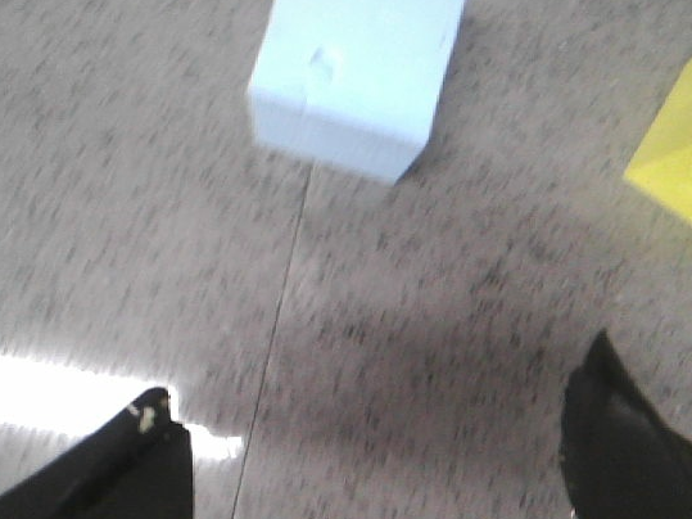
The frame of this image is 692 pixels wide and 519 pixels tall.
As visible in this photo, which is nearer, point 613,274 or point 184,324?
point 184,324

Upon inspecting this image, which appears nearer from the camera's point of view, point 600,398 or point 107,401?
point 600,398

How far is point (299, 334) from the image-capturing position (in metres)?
0.252

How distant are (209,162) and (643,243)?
186 mm

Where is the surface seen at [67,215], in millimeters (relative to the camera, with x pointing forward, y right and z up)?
(247, -107, 17)

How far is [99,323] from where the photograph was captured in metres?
0.245

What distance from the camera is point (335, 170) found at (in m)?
0.260

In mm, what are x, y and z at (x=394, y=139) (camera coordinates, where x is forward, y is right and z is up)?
(207, 16, 39)

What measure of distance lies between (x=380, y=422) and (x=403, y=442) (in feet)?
0.040

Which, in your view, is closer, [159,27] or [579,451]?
[579,451]

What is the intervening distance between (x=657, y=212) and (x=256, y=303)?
0.577 feet

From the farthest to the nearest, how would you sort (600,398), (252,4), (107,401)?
(252,4) > (107,401) > (600,398)

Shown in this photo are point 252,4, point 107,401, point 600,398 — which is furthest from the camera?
point 252,4

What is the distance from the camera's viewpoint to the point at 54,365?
24.1cm

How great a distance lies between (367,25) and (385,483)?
0.558ft

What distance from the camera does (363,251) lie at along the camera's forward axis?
0.846 ft

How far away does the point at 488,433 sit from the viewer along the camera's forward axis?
256 mm

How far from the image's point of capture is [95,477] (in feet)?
0.275

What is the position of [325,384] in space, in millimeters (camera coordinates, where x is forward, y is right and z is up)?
(251, -8, -50)

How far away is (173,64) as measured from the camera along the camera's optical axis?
258 mm

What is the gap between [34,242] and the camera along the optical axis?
24.5 centimetres

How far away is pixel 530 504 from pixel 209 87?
212 mm

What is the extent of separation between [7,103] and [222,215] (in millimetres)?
92
